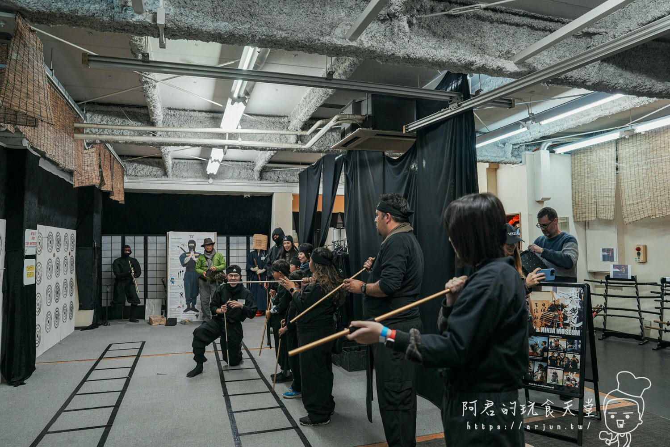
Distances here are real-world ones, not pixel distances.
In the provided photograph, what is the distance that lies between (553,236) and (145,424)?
3598mm

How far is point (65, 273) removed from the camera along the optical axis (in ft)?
22.5

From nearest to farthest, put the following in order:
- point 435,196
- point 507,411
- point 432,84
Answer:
point 507,411, point 435,196, point 432,84

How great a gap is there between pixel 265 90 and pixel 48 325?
14.6 ft

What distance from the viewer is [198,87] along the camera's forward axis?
191 inches

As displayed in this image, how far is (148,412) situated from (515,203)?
6.17 m

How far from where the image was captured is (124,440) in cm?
315

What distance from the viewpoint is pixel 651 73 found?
3.09 meters

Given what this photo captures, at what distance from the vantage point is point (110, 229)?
9.33 m

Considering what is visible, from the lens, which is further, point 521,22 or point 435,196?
point 435,196

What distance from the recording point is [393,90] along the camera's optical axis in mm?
3205

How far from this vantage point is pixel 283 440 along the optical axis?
10.2ft

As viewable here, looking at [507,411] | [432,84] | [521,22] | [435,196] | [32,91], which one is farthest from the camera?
[432,84]

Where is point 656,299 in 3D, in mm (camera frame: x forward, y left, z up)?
(6070, -4402, -1037)

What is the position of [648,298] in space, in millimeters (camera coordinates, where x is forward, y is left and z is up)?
(6320, -4469, -1067)

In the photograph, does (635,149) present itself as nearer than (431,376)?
No

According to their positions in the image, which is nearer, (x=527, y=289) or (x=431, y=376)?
(x=527, y=289)

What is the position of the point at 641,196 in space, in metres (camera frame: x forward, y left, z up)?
(6.23, -4.30, 0.37)

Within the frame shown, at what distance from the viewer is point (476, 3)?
2.78m

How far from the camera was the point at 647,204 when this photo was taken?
613cm

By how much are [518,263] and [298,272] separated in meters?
2.22

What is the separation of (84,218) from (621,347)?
8601mm

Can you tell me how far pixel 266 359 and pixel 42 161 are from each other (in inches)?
153
